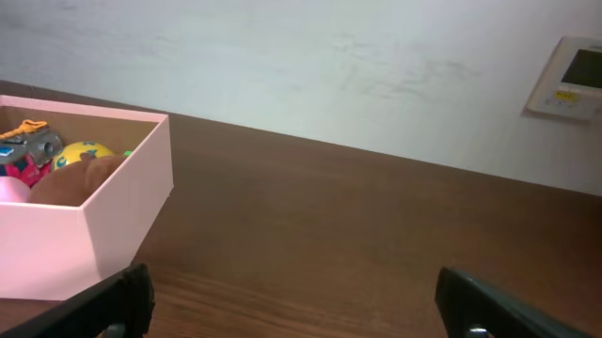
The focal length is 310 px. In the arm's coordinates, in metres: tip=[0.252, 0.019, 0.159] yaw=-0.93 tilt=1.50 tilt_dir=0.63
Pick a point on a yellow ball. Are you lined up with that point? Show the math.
Yellow ball: at (82, 146)
Spot straight below the gripper: below the image
Error right in the image ~ -0.234 m
Error up in the image ~ 0.245 m
Image right, in the arm's axes = (cos(yaw), sin(yaw)) = (cos(-0.93), sin(-0.93)) = (0.598, -0.802)
Image up, in the arm's axes = (-sin(yaw), cos(yaw)) = (0.802, 0.598)
Move = error right * image right + error up * image up = -0.234 * (0.598, -0.802) + 0.245 * (0.802, 0.598) = (0.057, 0.334) m
Goal = tip + move = (0.252, 0.019) + (0.057, 0.334) = (0.309, 0.353) m
Length of the move = sqrt(0.057**2 + 0.334**2) = 0.339 m
Lined up (within 0.02 m)? 0.339 >= 0.02, so no
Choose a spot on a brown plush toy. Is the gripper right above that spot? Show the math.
Brown plush toy: at (70, 184)
Spot straight below the gripper: below the image
Error right in the image ~ -0.196 m
Error up in the image ~ 0.166 m
Image right, in the arm's axes = (cos(yaw), sin(yaw)) = (cos(-0.93), sin(-0.93)) = (0.598, -0.802)
Image up, in the arm's axes = (-sin(yaw), cos(yaw)) = (0.802, 0.598)
Move = error right * image right + error up * image up = -0.196 * (0.598, -0.802) + 0.166 * (0.802, 0.598) = (0.016, 0.256) m
Goal = tip + move = (0.252, 0.019) + (0.016, 0.256) = (0.268, 0.275) m
Length of the move = sqrt(0.016**2 + 0.256**2) = 0.256 m
Lined up (within 0.02 m)? 0.256 >= 0.02, so no
